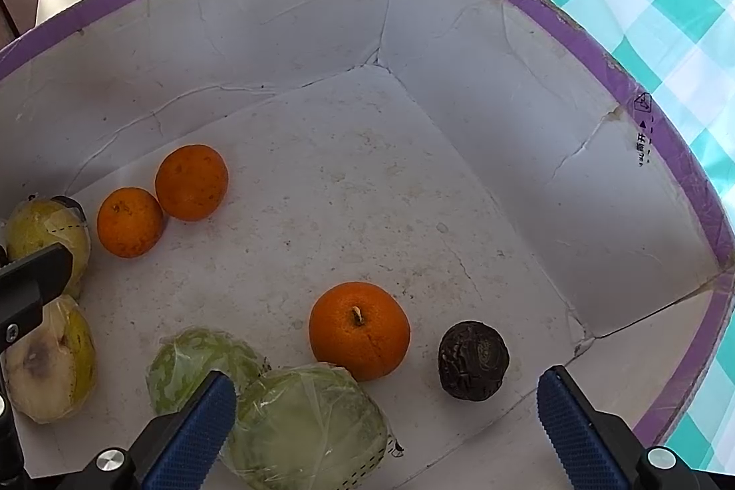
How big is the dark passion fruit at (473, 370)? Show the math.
True size ≈ 3.8 cm
Opposite edges: (473, 320), (473, 401)
Size in pixels = 401 − 320 = 81 px
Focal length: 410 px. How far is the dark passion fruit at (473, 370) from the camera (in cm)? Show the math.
Depth = focal length × true size / size in pixels = 410 × 3.8 / 81 = 19.2 cm
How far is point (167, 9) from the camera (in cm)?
15.7
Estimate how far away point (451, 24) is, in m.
0.201
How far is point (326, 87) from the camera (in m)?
0.258
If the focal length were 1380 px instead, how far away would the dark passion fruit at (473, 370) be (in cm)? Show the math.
Depth = focal length × true size / size in pixels = 1380 × 3.8 / 81 = 64.7 cm
